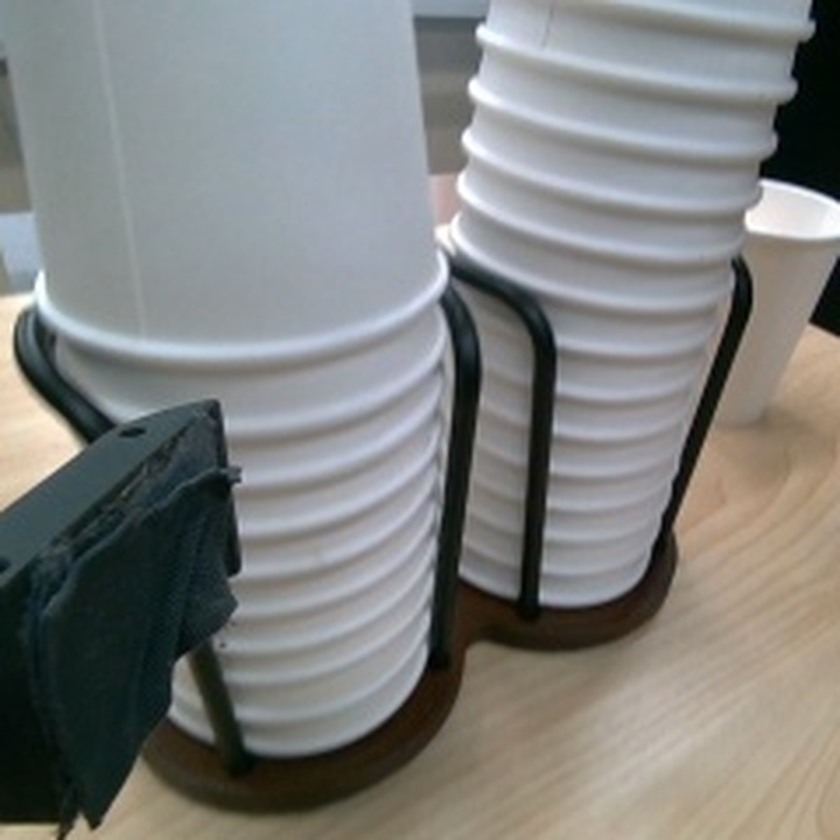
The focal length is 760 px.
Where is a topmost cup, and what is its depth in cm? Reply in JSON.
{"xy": [225, 145], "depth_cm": 12.5}
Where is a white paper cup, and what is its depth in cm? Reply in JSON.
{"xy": [792, 204], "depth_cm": 39.1}
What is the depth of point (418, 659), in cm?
22.6
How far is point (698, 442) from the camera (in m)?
0.270
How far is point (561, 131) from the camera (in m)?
0.182
